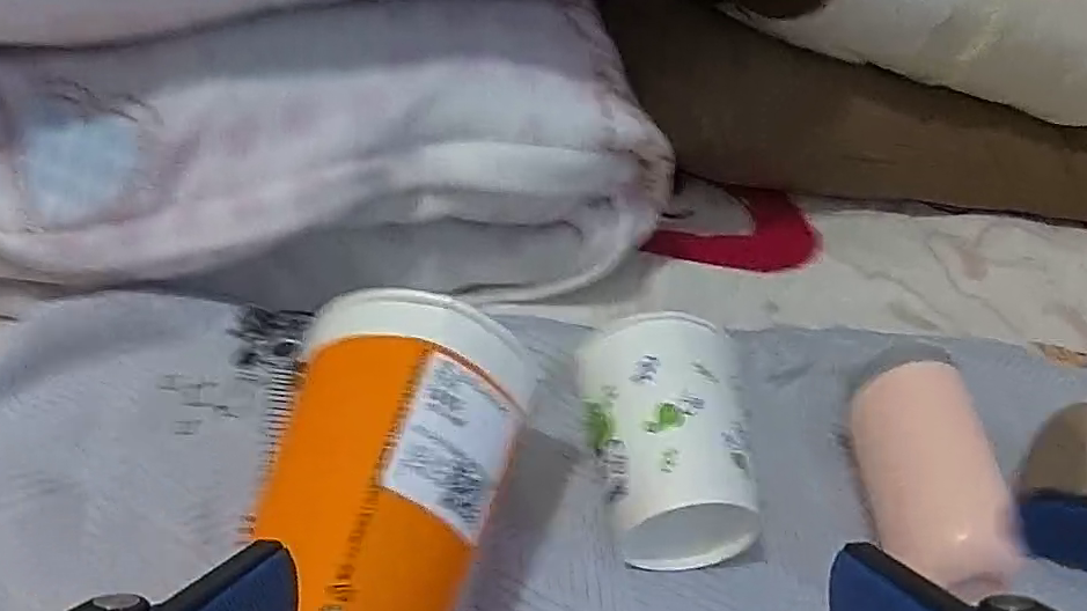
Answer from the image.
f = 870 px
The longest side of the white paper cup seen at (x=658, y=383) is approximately 10.0 centimeters.
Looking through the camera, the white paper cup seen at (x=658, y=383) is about 31.8 centimeters away.
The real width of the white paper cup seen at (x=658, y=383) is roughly 5.7 centimeters.
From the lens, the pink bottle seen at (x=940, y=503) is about 32.1 centimeters away.
